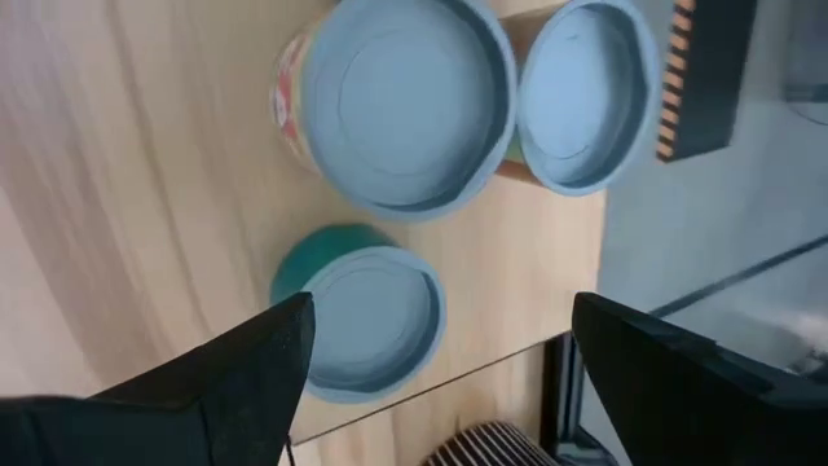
For alignment with the small teal can, is a left correction of the hand required? (yes/no)
=> Yes.
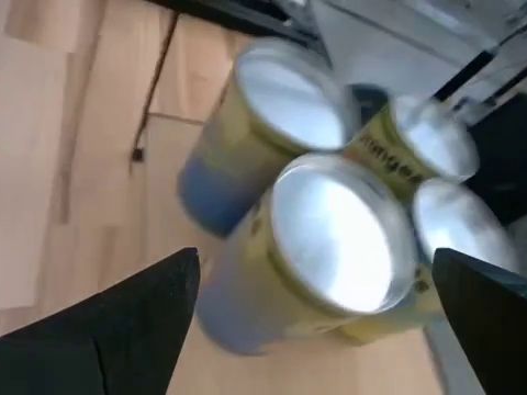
For alignment with the tall can near [414, 146], is a left correction of the hand required? (yes/no)
=> No.
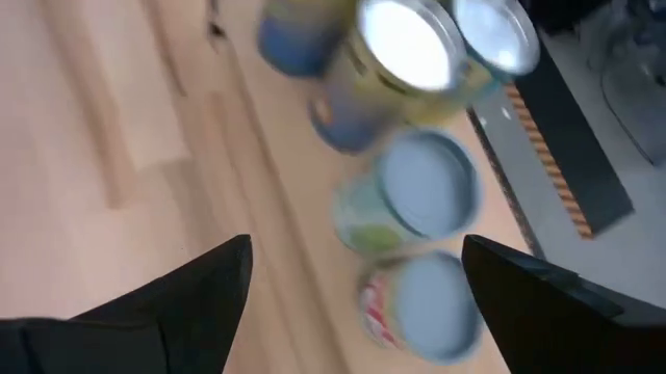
For alignment with the small teal can near [410, 203], is a left correction of the hand required? (yes/no)
=> No.
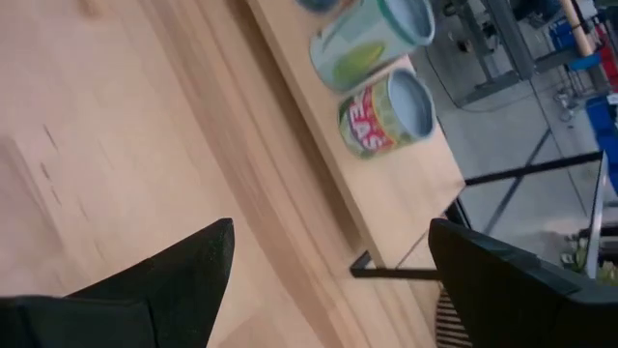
For alignment with the can near [387, 115], is a left correction of the hand required? (yes/no)
=> No.
